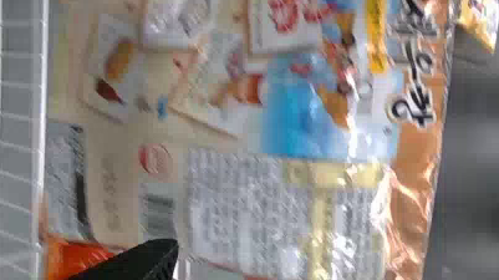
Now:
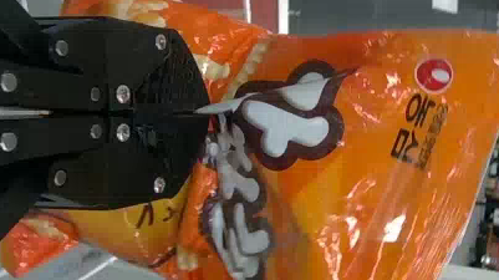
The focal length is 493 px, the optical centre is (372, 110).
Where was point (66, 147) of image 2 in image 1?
on the gripper
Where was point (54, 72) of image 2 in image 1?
on the gripper
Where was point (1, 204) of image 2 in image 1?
on the gripper
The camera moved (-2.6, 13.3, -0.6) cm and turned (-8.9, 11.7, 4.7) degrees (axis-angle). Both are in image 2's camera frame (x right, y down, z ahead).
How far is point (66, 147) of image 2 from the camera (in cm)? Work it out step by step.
Match in image 1: it moves with the camera, so can't triangulate
Depth by eye ≈ 10.8 cm
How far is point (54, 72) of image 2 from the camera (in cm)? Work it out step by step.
Match in image 1: it moves with the camera, so can't triangulate
Depth by eye ≈ 10.7 cm
